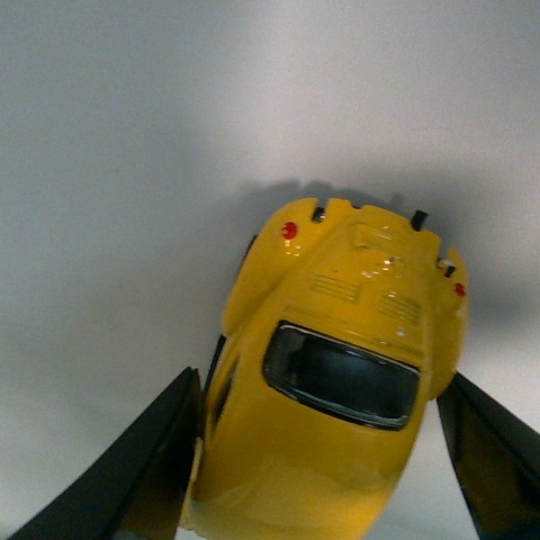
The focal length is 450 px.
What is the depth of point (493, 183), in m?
0.093
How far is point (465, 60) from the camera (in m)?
0.084
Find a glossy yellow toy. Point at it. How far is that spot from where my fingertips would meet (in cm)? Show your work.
Where the fingertips would meet: at (310, 371), depth ≈ 10.2 cm
Glossy yellow toy: at (344, 372), depth ≈ 7.5 cm
Forward = object depth - fingertip depth = 7.5 - 10.2 = -2.7 cm
Right of the fingertips ≈ 0.3 cm
Down from the fingertips ≈ -0.5 cm
Straight-line distance = √(forward² + right² + down²) = √((-2.7)² + 0.3² + (-0.5)²) = 2.8 cm
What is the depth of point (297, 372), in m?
0.075
